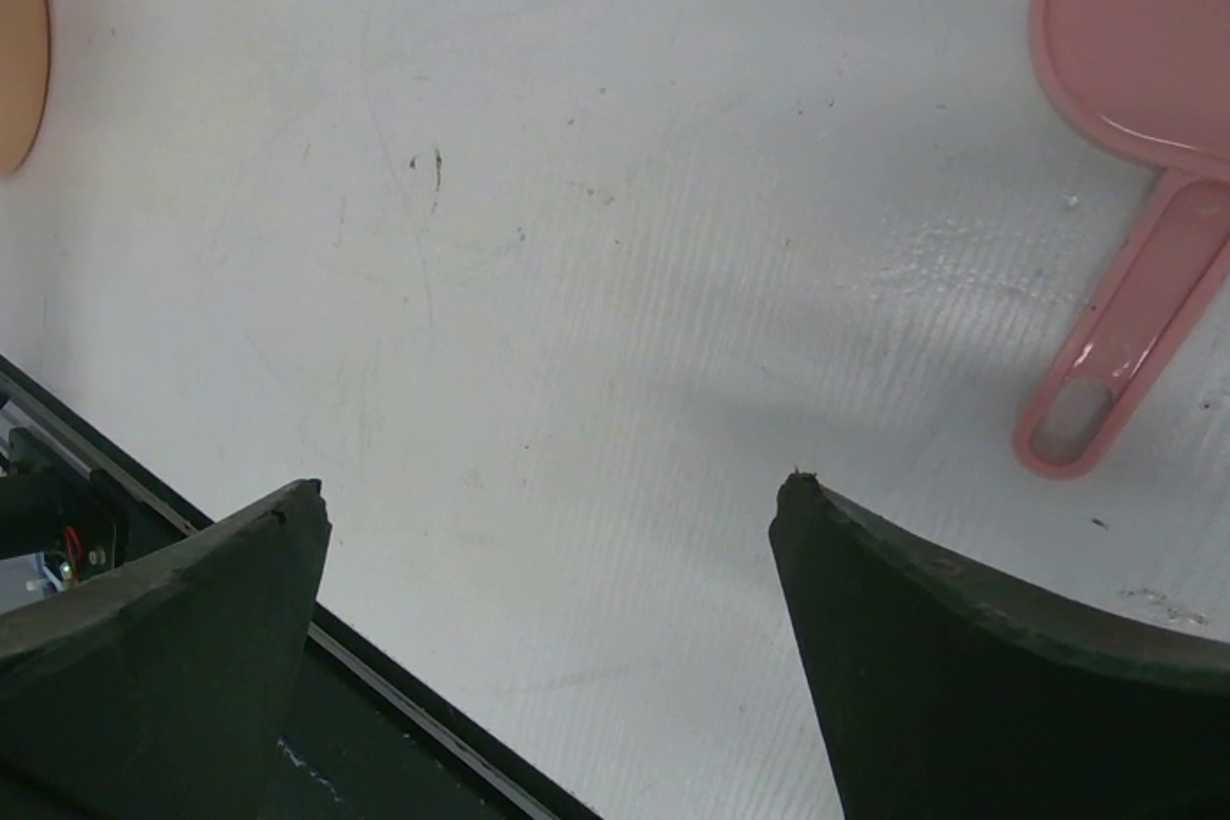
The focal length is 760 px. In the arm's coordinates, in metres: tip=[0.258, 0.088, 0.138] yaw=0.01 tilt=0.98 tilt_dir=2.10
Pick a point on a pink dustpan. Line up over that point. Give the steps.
Pink dustpan: pixel (1164, 50)
Spot straight below the gripper: (778, 434)
Offset right in the picture ≈ 0.095 m
Offset up in the picture ≈ 0.100 m
Picture right, in the arm's axes = (cos(yaw), sin(yaw)) = (cos(0.01), sin(0.01)) = (1.000, 0.010)
Picture up, in the arm's axes = (-sin(yaw), cos(yaw)) = (-0.010, 1.000)
Move = offset right · picture right + offset up · picture up = 0.095 · (1.000, 0.010) + 0.100 · (-0.010, 1.000) = (0.094, 0.101) m
Target = tip + move = (0.258, 0.088) + (0.094, 0.101) = (0.352, 0.189) m
Length of the move = √(0.094² + 0.101²) = 0.138 m
Lined up before the move (within 0.02 m)? 0.138 ≥ 0.02, so no
